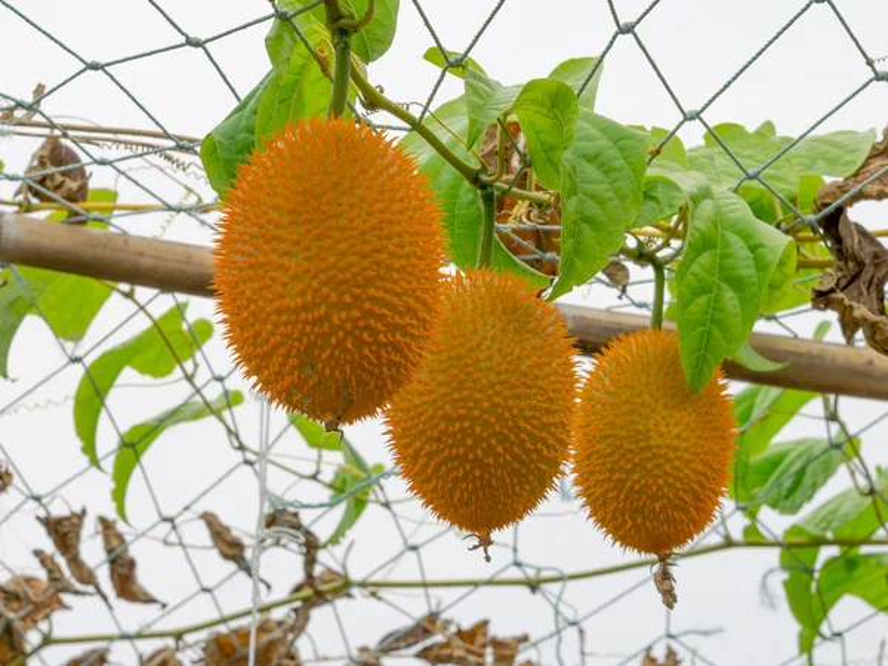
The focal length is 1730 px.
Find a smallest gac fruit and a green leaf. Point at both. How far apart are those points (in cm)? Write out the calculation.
Smallest gac fruit: pixel (651, 446), depth ≈ 89.0 cm
Green leaf: pixel (722, 281), depth ≈ 85.7 cm
Offset across the image ≈ 8.9 cm
Depth offset = 89.0 - 85.7 = 3.3 cm
Total distance = sqrt(offset across the image^2 + depth offset^2) = sqrt(8.9^2 + 3.3^2) = 9.5 cm
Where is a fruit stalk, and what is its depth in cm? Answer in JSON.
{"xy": [341, 71], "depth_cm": 76.4}
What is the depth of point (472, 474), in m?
0.809
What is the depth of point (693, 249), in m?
0.856
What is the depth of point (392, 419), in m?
0.836
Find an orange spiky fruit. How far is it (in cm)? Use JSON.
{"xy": [329, 270], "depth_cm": 72.5}
